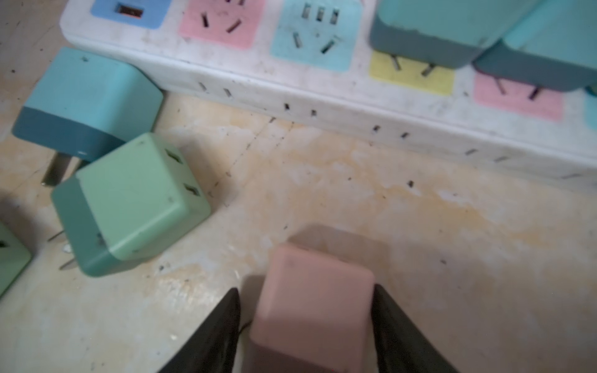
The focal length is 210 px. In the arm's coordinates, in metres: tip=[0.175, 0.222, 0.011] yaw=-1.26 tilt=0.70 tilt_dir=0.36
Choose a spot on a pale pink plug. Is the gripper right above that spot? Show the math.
Pale pink plug: pixel (315, 300)
Spot straight below the gripper: (301, 302)
Error right in the image ≈ 0.005 m
Error up in the image ≈ 0.007 m
Image right, in the arm's axes = (cos(yaw), sin(yaw)) = (cos(-1.26), sin(-1.26)) = (0.306, -0.952)
Image up, in the arm's axes = (-sin(yaw), cos(yaw)) = (0.952, 0.306)
Move = error right × image right + error up × image up = 0.005 × (0.306, -0.952) + 0.007 × (0.952, 0.306) = (0.008, -0.003) m
New position = tip + move = (0.175, 0.222) + (0.008, -0.003) = (0.183, 0.219) m
Length of the move = √(0.008² + (-0.003)²) = 0.009 m
Lined up (within 0.02 m)? 0.009 < 0.02, so yes
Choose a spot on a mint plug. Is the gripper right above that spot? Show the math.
Mint plug: pixel (135, 200)
Spot straight below the gripper: (301, 302)
Error right in the image ≈ -0.065 m
Error up in the image ≈ 0.039 m
Image right, in the arm's axes = (cos(yaw), sin(yaw)) = (cos(-1.26), sin(-1.26)) = (0.306, -0.952)
Image up, in the arm's axes = (-sin(yaw), cos(yaw)) = (0.952, 0.306)
Move = error right × image right + error up × image up = -0.065 × (0.306, -0.952) + 0.039 × (0.952, 0.306) = (0.017, 0.074) m
New position = tip + move = (0.175, 0.222) + (0.017, 0.074) = (0.192, 0.296) m
Length of the move = √(0.017² + 0.074²) = 0.076 m
Lined up (within 0.02 m)? 0.076 ≥ 0.02, so no
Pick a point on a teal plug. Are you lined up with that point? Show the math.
Teal plug: pixel (87, 97)
Spot straight below the gripper: (301, 302)
Error right in the image ≈ -0.094 m
Error up in the image ≈ 0.081 m
Image right, in the arm's axes = (cos(yaw), sin(yaw)) = (cos(-1.26), sin(-1.26)) = (0.306, -0.952)
Image up, in the arm's axes = (-sin(yaw), cos(yaw)) = (0.952, 0.306)
Move = error right × image right + error up × image up = -0.094 × (0.306, -0.952) + 0.081 × (0.952, 0.306) = (0.048, 0.114) m
New position = tip + move = (0.175, 0.222) + (0.048, 0.114) = (0.223, 0.336) m
Length of the move = √(0.048² + 0.114²) = 0.124 m
Lined up (within 0.02 m)? 0.124 ≥ 0.02, so no
